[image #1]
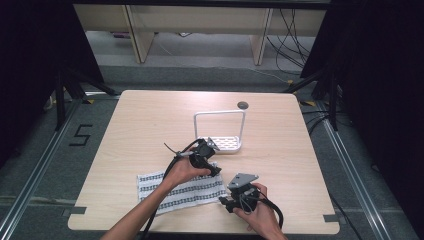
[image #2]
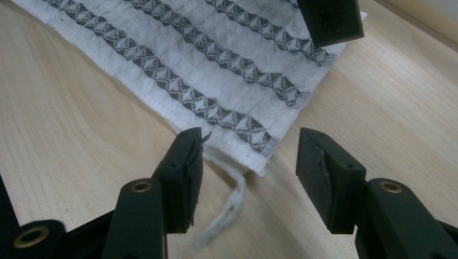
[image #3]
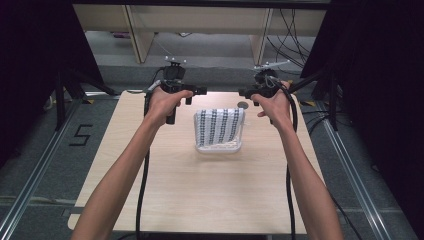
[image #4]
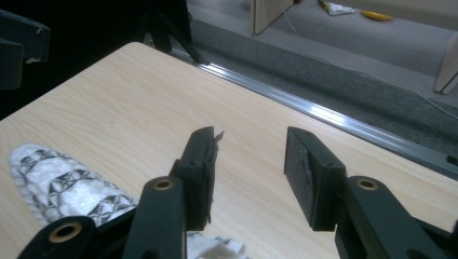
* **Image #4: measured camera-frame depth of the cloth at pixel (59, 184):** 133 millimetres
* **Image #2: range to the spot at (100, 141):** 126 millimetres
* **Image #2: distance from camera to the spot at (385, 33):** 157 millimetres
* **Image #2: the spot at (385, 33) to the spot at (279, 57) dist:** 81 millimetres
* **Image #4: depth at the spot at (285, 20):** 1830 millimetres
